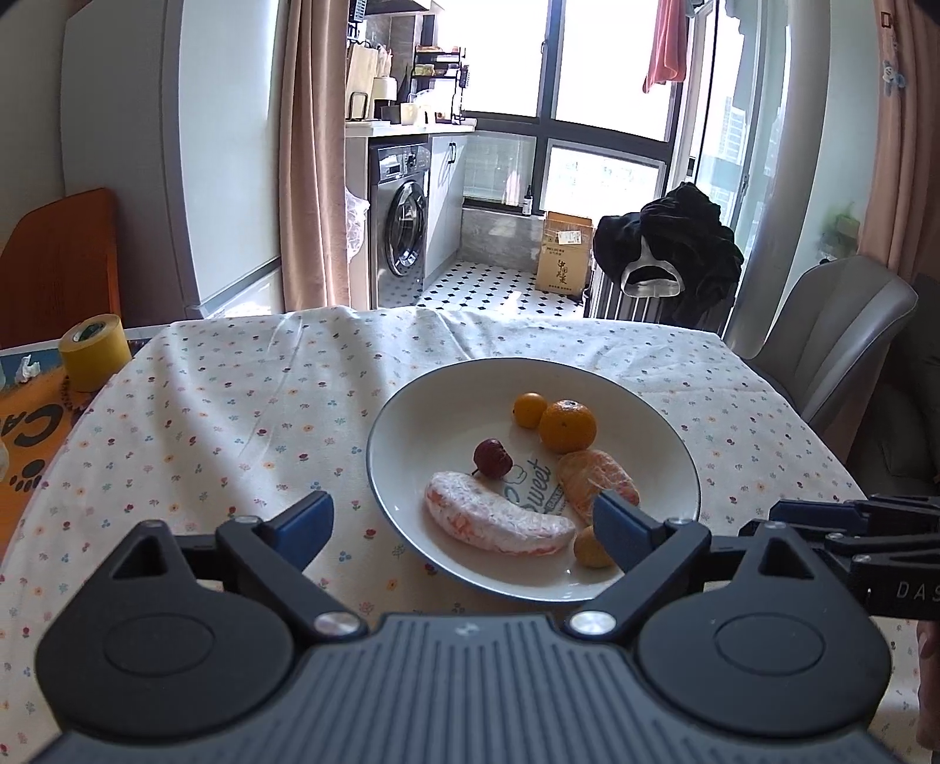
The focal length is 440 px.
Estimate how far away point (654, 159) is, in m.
2.224
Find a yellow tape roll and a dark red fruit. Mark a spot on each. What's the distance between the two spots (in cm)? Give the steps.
Yellow tape roll: pixel (94, 351), depth ≈ 31.2 cm
Dark red fruit: pixel (492, 457), depth ≈ 27.6 cm
Offset across the image ≈ 38.8 cm
Depth offset = 31.2 - 27.6 = 3.6 cm
Distance = √(offset across the image² + depth offset²) = √(38.8² + 3.6²) = 39.0 cm
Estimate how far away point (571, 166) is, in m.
2.463
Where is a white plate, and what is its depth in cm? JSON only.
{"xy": [447, 412], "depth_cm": 30.9}
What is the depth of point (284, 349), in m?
0.405
